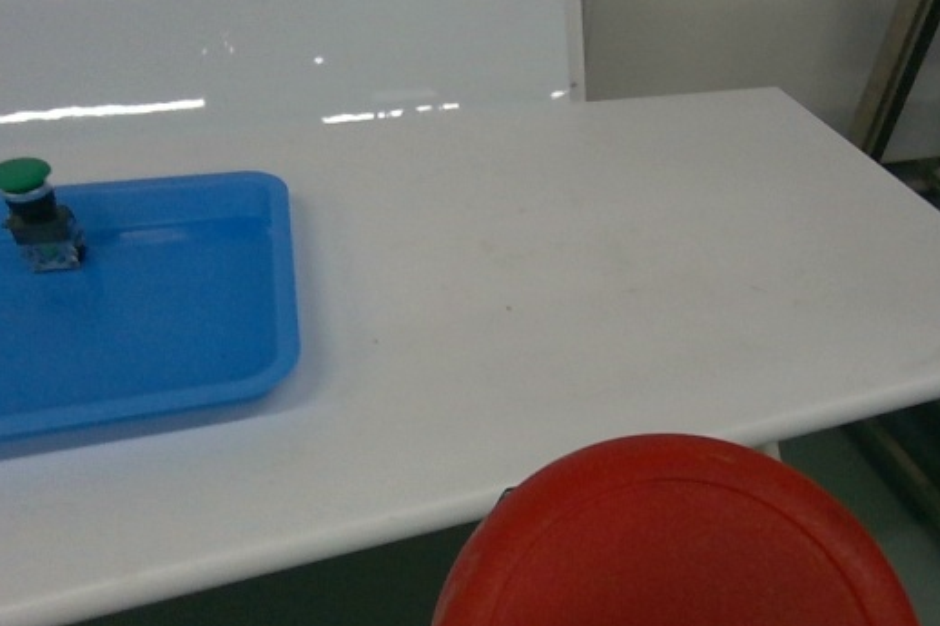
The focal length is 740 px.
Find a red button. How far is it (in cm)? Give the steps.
Position in the image: (681, 610)
Edges: (438, 601), (910, 601)
Span in the image = 910 − 438 = 472 px
True span ≈ 4.5 cm
Distance from the camera = focal length × true span / span in the image = 740 × 4.5 / 472 = 7.1 cm
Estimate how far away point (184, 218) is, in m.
0.58
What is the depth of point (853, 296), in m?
0.60
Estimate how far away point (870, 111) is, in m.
1.22
